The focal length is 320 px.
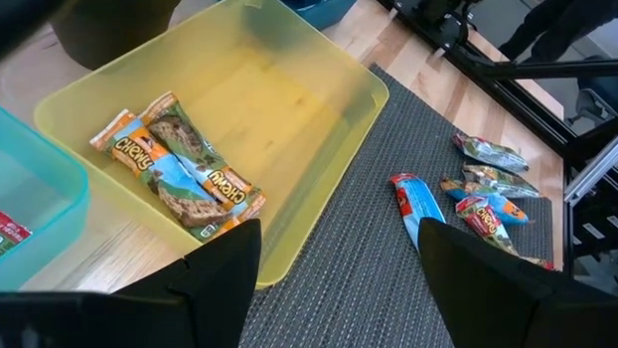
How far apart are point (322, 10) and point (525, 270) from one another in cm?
40.9

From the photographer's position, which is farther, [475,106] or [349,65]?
[475,106]

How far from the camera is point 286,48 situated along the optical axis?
371 mm

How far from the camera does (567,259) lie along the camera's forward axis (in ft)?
1.476

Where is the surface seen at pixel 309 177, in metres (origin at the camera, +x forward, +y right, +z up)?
(0.333, 0.001, -0.004)

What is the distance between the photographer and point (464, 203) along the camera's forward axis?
1.290 ft

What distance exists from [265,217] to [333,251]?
7.3cm

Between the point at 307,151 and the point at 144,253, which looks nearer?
the point at 144,253

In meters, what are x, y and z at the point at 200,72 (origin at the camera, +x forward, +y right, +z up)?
(0.332, -0.112, 0.104)

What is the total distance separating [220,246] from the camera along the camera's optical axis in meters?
0.082

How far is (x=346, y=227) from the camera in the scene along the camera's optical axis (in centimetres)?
32.7

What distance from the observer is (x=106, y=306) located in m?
0.038

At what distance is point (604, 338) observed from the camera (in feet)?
0.149

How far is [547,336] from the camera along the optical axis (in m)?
0.055

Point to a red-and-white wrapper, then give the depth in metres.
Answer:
(8, 235), 0.205 metres

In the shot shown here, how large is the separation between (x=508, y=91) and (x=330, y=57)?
40.8 cm

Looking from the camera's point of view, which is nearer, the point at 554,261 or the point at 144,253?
the point at 144,253

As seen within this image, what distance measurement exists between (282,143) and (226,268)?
0.900ft
